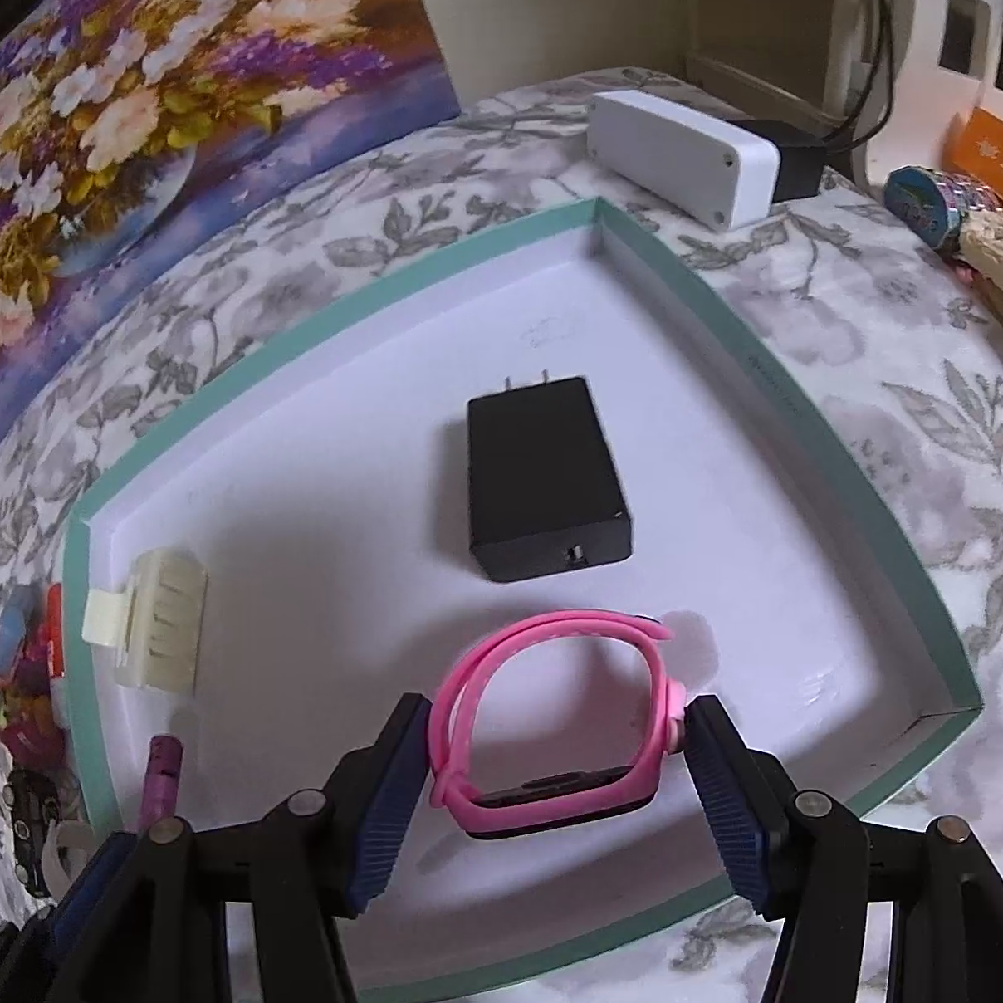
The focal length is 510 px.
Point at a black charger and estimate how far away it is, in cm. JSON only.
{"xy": [544, 489], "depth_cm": 13.1}
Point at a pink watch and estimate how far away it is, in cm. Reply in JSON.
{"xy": [555, 722], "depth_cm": 14.0}
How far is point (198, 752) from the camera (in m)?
0.150
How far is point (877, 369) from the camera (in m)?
0.165
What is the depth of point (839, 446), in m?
0.127
